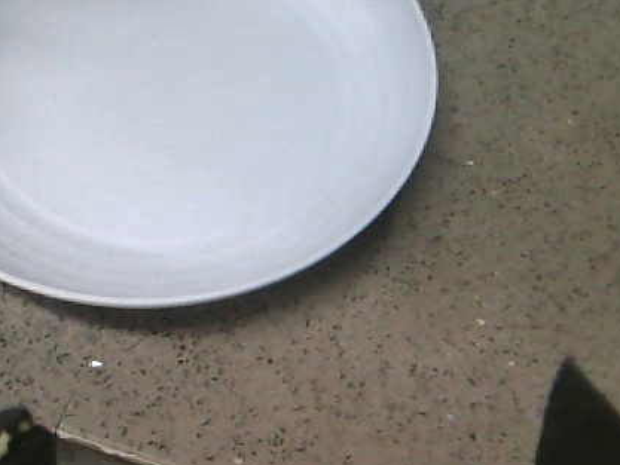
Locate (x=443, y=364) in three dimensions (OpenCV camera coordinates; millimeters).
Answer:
(49, 48, 267)

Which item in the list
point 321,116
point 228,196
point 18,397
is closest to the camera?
point 18,397

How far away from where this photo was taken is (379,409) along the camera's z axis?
256mm

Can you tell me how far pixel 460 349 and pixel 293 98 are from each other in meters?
0.128

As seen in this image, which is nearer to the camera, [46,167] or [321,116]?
[46,167]

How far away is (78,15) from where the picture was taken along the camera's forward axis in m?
0.335

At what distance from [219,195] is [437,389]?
0.369 feet

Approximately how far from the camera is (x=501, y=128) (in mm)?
327

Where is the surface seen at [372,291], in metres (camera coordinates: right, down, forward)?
(0.024, 0.023, 0.280)

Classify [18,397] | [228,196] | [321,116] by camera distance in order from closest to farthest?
[18,397] < [228,196] < [321,116]

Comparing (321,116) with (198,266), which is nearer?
(198,266)

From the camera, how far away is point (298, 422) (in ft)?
0.823

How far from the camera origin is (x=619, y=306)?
0.287 m

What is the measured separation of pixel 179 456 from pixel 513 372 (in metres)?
0.123

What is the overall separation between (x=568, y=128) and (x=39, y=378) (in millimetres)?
242

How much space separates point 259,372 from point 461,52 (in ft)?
0.601

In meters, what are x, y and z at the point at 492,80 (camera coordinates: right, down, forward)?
(0.083, -0.069, 0.340)

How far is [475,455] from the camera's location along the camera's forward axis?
0.826ft

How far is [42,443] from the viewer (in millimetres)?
110

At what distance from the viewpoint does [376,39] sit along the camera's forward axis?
324 mm

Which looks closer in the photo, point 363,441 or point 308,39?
point 363,441

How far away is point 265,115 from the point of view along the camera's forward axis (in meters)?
0.315

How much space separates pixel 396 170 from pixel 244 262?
67 mm
